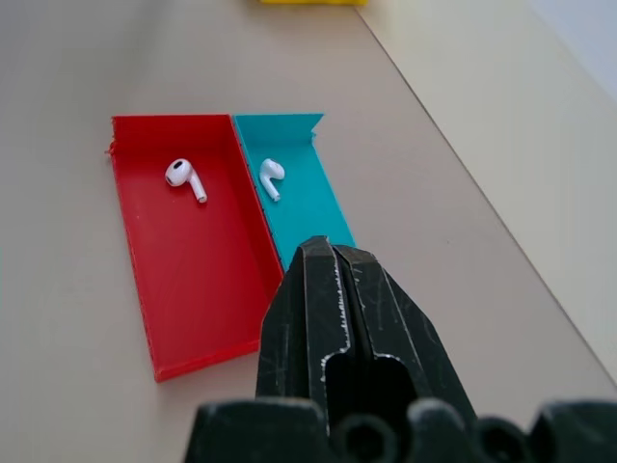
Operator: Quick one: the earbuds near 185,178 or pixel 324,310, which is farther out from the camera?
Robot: the earbuds near 185,178
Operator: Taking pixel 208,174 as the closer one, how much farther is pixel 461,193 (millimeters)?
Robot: roughly 89 millimetres
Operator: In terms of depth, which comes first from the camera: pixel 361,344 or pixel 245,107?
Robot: pixel 361,344
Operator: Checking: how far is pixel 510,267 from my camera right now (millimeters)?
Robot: roughly 326 millimetres
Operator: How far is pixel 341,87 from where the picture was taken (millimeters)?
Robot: roughly 359 millimetres
